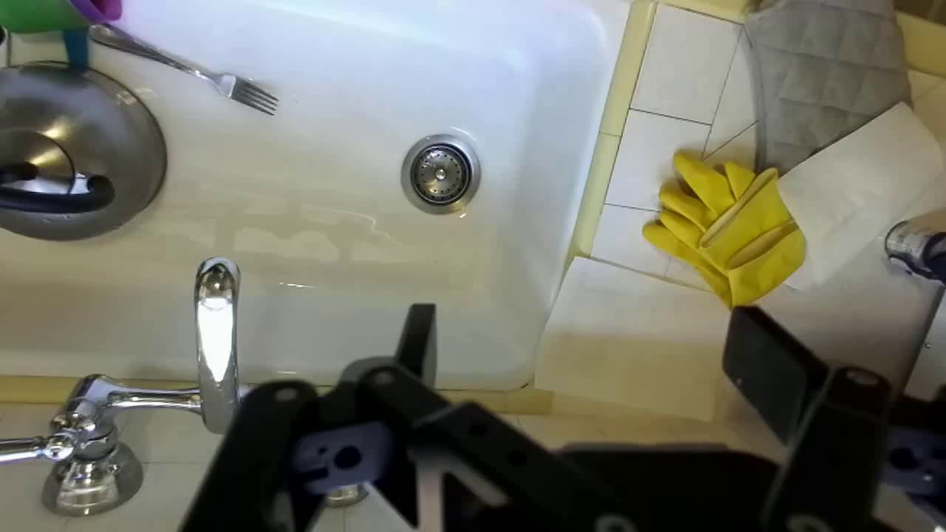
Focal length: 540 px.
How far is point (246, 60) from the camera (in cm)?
65.2
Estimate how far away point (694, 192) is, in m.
0.578
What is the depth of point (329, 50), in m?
0.667
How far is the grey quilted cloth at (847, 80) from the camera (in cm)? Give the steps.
Actual size: about 15.6 cm
Endpoints: (755, 88), (906, 76)
Size in the image = sqrt((906 - 755)^2 + (88 - 76)^2) = 151 px
Distance from the camera = focal length * actual size / size in the image = 540 * 15.6 / 151 = 55.8 cm
